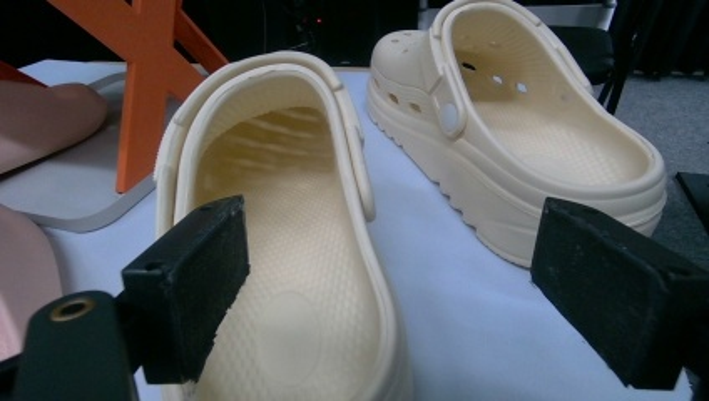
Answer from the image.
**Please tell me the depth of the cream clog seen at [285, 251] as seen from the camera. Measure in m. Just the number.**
0.171

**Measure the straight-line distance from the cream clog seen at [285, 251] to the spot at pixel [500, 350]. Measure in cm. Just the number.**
10.5

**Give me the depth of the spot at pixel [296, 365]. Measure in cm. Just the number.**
12.6

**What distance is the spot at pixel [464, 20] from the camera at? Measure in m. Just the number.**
0.229

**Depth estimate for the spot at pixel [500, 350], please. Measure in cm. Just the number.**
15.6

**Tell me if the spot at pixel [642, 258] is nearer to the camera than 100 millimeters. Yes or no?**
Yes.

